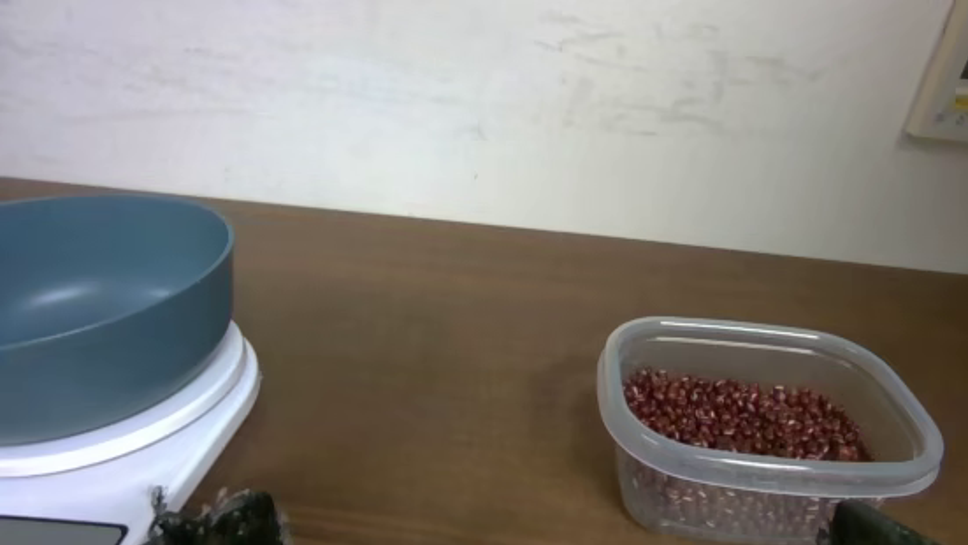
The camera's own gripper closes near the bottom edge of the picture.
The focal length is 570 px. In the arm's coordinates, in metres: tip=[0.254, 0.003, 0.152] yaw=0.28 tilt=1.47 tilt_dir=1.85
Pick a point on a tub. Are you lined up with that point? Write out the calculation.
Tub: pixel (770, 438)
Where the gripper would land, going straight down: below the image
Offset right in the image ≈ 0.121 m
Offset up in the image ≈ 0.165 m
Image right, in the arm's axes = (cos(yaw), sin(yaw)) = (cos(0.28), sin(0.28)) = (0.961, 0.276)
Image up, in the arm's axes = (-sin(yaw), cos(yaw)) = (-0.276, 0.961)
Move = offset right * image right + offset up * image up = 0.121 * (0.961, 0.276) + 0.165 * (-0.276, 0.961) = (0.071, 0.192) m
Goal = tip + move = (0.254, 0.003) + (0.071, 0.192) = (0.325, 0.195) m
Length of the move = sqrt(0.071^2 + 0.192^2) = 0.205 m
Lined up (within 0.02 m)? 0.205 >= 0.02, so no
